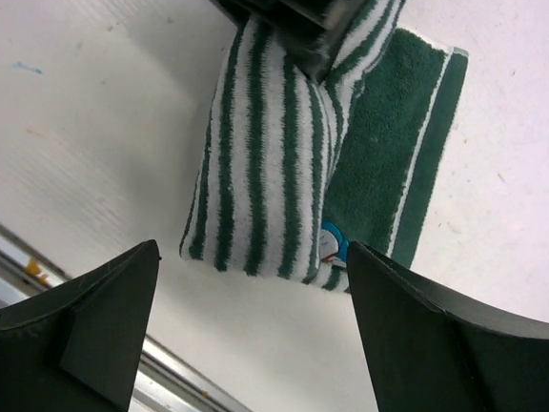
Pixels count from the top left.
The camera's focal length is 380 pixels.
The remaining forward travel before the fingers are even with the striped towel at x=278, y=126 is 66 millimetres.
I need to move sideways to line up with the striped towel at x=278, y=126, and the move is 13 millimetres right.
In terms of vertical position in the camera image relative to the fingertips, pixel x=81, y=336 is further down.
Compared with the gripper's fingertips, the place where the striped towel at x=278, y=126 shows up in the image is higher.
